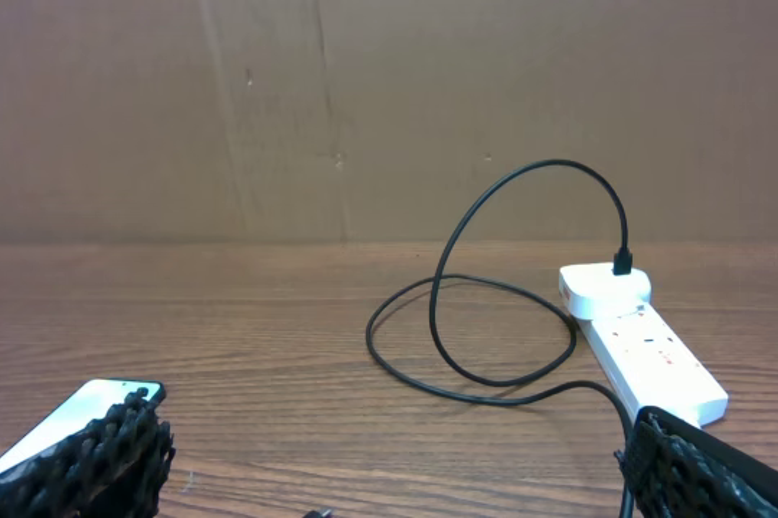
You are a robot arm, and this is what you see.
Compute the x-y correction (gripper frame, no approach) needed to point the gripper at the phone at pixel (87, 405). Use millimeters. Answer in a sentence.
The alignment correction needed for the phone at pixel (87, 405) in the gripper's frame is 254 mm to the left and 189 mm down.
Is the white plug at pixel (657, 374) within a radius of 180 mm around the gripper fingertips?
No.
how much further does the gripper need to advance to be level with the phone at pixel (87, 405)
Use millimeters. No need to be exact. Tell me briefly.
Still 213 mm.
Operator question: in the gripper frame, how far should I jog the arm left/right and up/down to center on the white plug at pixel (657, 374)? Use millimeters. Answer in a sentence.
It's 179 mm to the right and 143 mm down.
